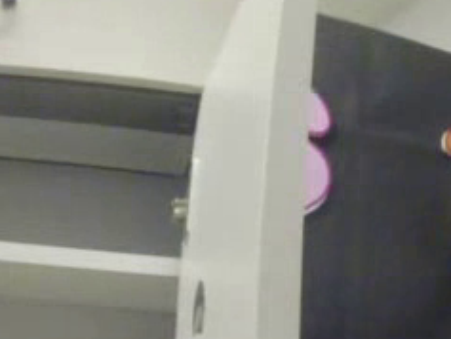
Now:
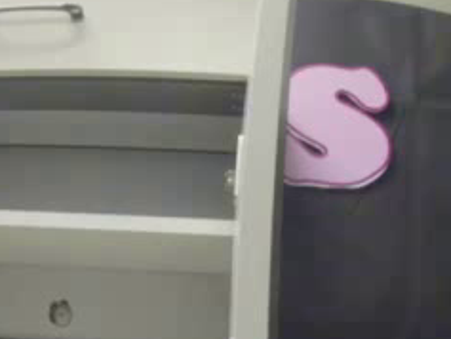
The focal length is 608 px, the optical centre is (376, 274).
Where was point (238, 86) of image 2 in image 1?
[185, 97]
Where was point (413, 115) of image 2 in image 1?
[355, 142]
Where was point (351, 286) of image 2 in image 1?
hidden
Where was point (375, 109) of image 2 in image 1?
[318, 134]
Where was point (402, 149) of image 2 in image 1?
[342, 178]
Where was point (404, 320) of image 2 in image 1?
out of view
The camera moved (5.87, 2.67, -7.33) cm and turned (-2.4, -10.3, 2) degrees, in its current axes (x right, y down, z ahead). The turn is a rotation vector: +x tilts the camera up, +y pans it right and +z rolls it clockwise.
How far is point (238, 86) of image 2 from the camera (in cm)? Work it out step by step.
In image 1: (185, 97)
Lens distortion: too large to triangulate
Depth: about 55.2 cm
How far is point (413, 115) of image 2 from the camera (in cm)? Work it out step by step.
In image 1: (355, 142)
Lens distortion: too large to triangulate
Depth: about 98.0 cm
